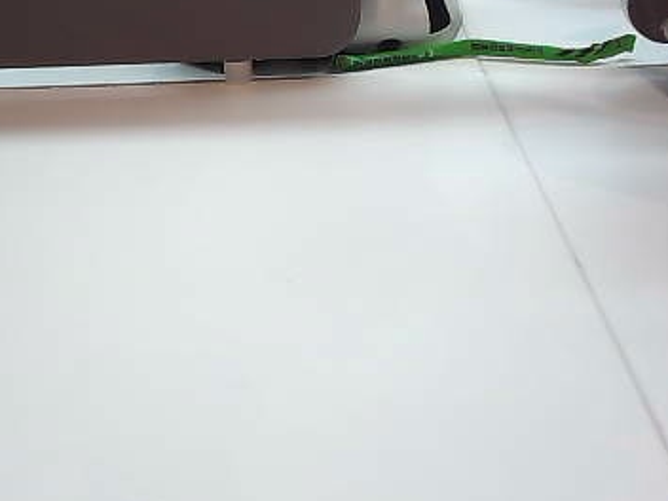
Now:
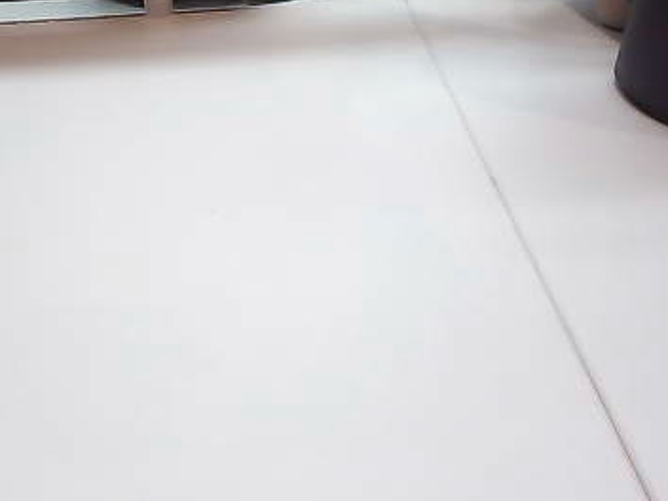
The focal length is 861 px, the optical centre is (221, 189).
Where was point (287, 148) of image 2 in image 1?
[365, 220]
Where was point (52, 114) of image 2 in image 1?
[134, 177]
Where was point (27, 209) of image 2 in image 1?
[110, 271]
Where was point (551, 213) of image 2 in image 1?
[636, 299]
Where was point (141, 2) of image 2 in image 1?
[221, 69]
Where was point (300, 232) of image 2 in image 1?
[378, 306]
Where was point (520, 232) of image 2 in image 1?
[605, 317]
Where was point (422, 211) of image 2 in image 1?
[502, 291]
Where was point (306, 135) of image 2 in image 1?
[384, 207]
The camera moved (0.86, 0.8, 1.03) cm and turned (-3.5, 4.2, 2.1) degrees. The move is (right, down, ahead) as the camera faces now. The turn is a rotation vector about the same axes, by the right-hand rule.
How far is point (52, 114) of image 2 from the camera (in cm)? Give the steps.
Match in image 1: (134, 177)
Lens distortion: small
With the camera's turn undone = (134, 177) rotated by (3.5, -4.2, -2.1) degrees = (68, 128)
Parallax in x = 68 - 52 = 16 px
Pixels from centre = 68 - 221 = -153 px
Depth = (focal length * move right - pixels from centre * move ahead) / parallax = (861 * 0.86 - (-153) * 1.03) / 16 = (740.46 - (-157.59)) / 16 = 898.05 / 16 = 56.1 cm
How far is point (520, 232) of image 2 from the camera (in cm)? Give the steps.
Match in image 1: (605, 317)
Lens distortion: small
With the camera's turn undone = (605, 317) rotated by (3.5, -4.2, -2.1) degrees = (533, 248)
Parallax in y = 248 - 232 = 16 px
Pixels from centre = 248 - 189 = 59 px
Depth = (focal length * move down - pixels from centre * move ahead) / parallax = (861 * 0.8 - 59 * 1.03) / 16 = (688.8 - 60.77) / 16 = 628.03 / 16 = 39.3 cm
